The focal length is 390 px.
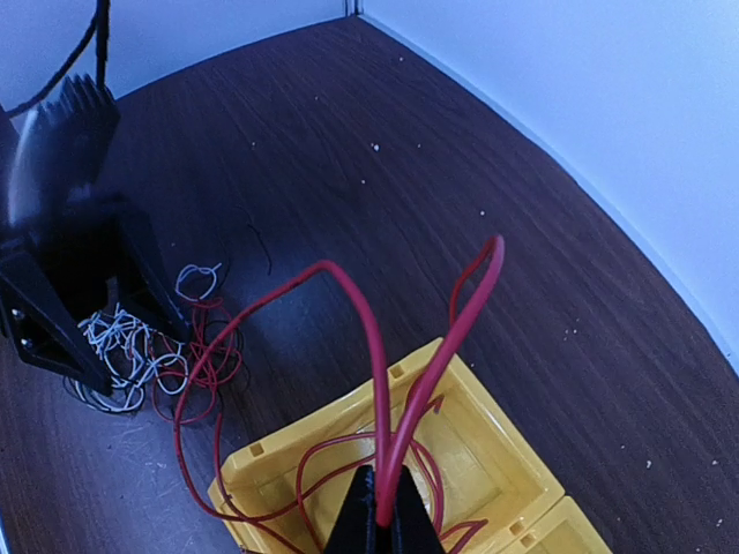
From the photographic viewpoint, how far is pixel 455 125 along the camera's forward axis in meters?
0.44

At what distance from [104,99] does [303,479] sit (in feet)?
0.84

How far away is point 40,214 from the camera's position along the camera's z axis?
143 mm

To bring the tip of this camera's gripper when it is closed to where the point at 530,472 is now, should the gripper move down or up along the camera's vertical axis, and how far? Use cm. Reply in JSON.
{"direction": "down", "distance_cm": 5.3}

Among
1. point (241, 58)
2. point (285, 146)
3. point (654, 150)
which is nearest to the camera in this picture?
point (654, 150)

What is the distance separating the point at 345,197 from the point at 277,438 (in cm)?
24.9

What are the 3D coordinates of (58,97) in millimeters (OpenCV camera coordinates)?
(-127, -71, 110)

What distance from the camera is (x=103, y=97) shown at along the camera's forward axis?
0.13m

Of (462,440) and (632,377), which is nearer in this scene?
(462,440)

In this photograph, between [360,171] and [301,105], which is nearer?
[360,171]

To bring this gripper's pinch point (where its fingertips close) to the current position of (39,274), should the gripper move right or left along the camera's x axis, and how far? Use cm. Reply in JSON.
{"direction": "left", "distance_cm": 15.5}

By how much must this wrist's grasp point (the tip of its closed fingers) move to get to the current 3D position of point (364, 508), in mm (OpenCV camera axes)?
(-4, -7, -21)

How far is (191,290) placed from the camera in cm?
32.4

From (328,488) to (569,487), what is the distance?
18.1 cm

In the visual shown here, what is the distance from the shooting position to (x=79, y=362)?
139 mm

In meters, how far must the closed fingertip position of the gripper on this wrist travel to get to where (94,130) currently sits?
0.18

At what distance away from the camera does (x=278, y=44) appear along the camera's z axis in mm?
558

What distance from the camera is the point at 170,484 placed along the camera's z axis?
9.43 inches

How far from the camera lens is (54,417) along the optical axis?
0.26 metres

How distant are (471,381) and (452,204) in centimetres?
21.2

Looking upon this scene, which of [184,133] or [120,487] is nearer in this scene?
[120,487]

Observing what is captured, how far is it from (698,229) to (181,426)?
0.51 m

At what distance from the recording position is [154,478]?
0.24 meters

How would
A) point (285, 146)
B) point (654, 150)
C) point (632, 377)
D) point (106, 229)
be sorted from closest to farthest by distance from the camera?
point (106, 229)
point (632, 377)
point (654, 150)
point (285, 146)

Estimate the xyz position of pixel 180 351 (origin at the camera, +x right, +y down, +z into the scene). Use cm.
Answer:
(-16.1, 6.3, 29.3)

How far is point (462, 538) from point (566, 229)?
0.984 ft

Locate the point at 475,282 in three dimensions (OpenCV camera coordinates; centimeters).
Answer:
(8.6, 0.6, 33.2)
